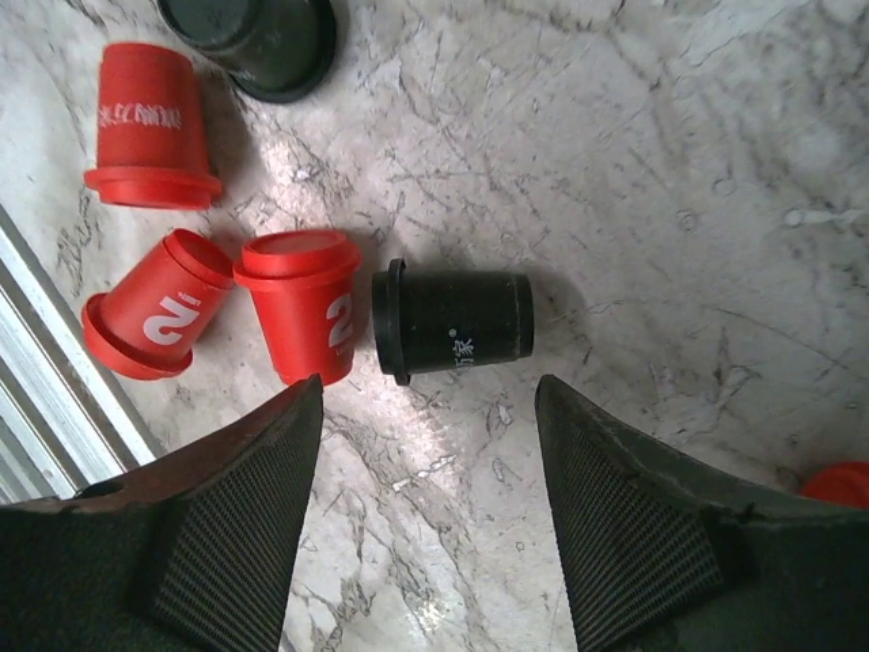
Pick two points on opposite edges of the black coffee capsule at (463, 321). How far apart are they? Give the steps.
Physical size ≈ 4.3 cm
Opposite edges: (374, 321), (532, 321)
Size in pixels = 532 − 374 = 158 px
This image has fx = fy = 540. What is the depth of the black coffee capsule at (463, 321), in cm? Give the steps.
Distance = focal length × physical size / size in pixels = 540 × 4.3 / 158 = 14.7 cm
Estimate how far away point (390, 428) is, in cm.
18.7
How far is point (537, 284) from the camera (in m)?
0.16
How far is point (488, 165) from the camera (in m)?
0.16
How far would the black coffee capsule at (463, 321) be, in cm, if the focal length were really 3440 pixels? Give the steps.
Distance = focal length × physical size / size in pixels = 3440 × 4.3 / 158 = 93.6 cm
